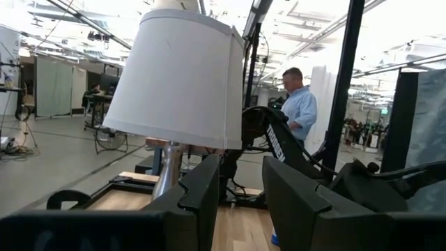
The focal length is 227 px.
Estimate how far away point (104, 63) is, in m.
5.472
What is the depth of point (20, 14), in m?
4.626
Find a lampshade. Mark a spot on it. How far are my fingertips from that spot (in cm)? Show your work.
Where the fingertips would meet: pixel (245, 166), depth: about 11.0 cm
Lampshade: pixel (177, 77), depth: about 33.3 cm
Ahead = object depth - fingertip depth = 33.3 - 11.0 = 22.3 cm
Right of the fingertips: about -8.0 cm
Down from the fingertips: about -9.3 cm
Total distance = sqrt(ahead^2 + right^2 + down^2) = sqrt(22.3^2 + (-8.0)^2 + (-9.3)^2) = 25.5 cm
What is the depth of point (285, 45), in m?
4.770
